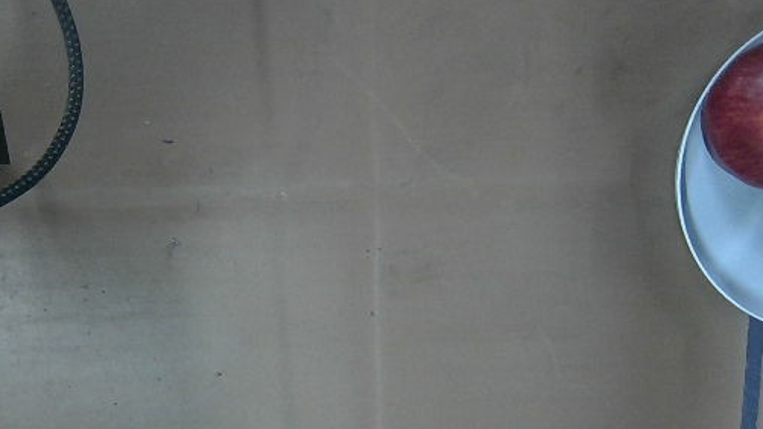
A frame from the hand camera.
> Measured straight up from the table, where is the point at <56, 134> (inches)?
0.0 inches
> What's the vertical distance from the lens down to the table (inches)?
16.4 inches
